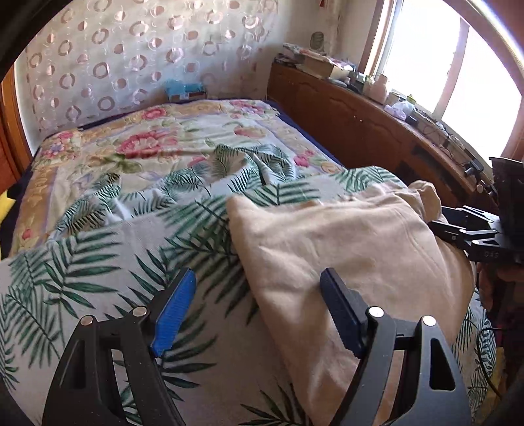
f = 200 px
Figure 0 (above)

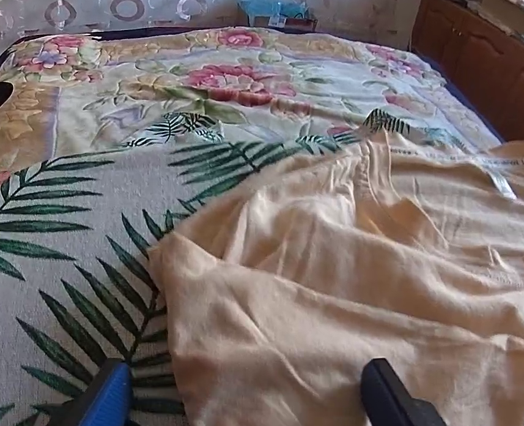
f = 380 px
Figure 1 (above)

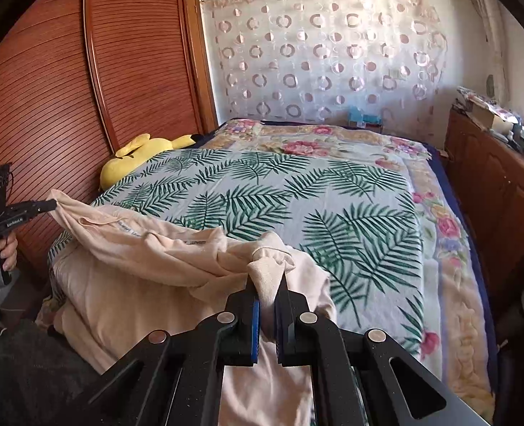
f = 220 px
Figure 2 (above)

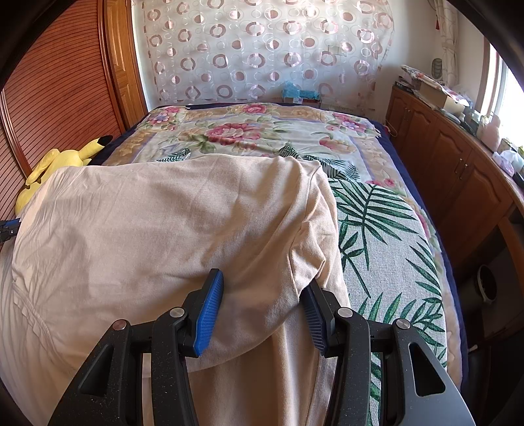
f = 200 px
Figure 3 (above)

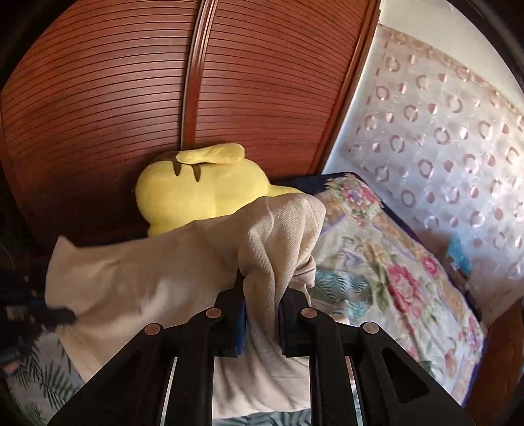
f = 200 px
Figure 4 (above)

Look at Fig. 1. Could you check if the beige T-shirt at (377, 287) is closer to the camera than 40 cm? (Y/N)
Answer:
Y.
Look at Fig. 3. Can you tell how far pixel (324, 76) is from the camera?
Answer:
144.9 cm.
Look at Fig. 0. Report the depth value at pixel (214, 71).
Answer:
140.3 cm.
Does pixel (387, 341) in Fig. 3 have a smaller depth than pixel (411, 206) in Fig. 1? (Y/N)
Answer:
Y.
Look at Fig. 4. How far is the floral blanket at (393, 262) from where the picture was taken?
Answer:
78.0 cm.
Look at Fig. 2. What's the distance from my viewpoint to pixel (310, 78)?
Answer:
179.3 cm.
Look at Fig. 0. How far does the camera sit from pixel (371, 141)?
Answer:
110.0 cm.
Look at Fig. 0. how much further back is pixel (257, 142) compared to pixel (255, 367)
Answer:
70.2 cm.
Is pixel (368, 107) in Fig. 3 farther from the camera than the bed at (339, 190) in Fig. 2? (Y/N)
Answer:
Y.
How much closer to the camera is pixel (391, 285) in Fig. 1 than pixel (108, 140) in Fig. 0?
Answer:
54.3 cm.
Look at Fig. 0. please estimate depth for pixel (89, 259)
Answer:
12.1 cm.
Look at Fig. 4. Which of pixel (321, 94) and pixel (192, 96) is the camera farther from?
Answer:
Pixel (321, 94).
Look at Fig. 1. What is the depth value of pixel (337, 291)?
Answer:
13.9 cm.
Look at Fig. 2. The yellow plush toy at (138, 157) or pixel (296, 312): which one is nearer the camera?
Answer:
Pixel (296, 312).
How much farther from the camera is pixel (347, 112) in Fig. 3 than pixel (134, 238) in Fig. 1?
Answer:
149.9 cm.
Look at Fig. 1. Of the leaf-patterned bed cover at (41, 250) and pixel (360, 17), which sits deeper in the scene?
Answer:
Pixel (360, 17).
